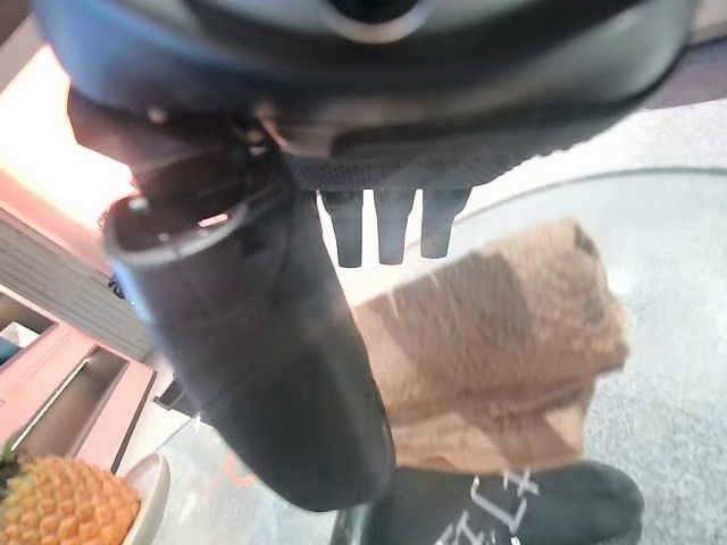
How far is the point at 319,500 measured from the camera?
0.274 ft

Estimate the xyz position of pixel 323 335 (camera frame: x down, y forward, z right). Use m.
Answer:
(0.010, 0.070, -0.008)

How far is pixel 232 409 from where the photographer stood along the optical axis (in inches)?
2.66

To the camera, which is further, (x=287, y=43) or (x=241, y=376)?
(x=241, y=376)

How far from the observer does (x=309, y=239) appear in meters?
0.064

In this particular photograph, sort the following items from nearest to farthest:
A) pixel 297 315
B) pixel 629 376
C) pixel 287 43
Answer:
pixel 287 43, pixel 297 315, pixel 629 376

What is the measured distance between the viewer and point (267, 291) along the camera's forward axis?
2.40 inches

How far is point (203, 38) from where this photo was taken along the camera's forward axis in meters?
0.043

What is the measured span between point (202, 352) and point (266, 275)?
0.061ft

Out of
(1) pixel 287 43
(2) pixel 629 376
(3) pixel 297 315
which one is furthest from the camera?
(2) pixel 629 376

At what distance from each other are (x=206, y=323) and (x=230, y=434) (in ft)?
0.088

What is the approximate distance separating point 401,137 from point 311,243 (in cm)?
2.4

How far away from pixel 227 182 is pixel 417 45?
0.034m

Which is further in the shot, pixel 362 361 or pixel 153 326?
pixel 362 361

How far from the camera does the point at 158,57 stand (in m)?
0.045

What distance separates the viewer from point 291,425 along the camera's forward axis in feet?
0.237

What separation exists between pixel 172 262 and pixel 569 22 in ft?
0.213

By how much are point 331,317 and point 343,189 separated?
0.033m

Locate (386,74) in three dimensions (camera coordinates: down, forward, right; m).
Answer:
(-0.029, 0.047, 0.003)

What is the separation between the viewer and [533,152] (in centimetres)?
6.2

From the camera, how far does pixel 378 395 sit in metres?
0.094

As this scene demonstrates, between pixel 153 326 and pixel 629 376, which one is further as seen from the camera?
pixel 629 376

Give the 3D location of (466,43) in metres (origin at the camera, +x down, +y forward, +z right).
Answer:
(-0.032, 0.045, 0.014)
